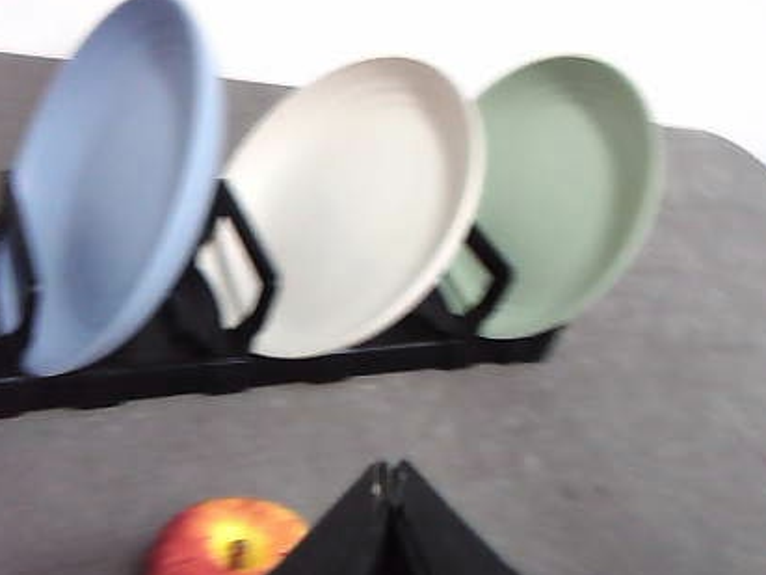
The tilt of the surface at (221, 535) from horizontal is 2 deg.
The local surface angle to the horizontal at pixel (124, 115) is 75 deg.
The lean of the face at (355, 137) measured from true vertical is 29 deg.
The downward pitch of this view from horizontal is 34 deg.
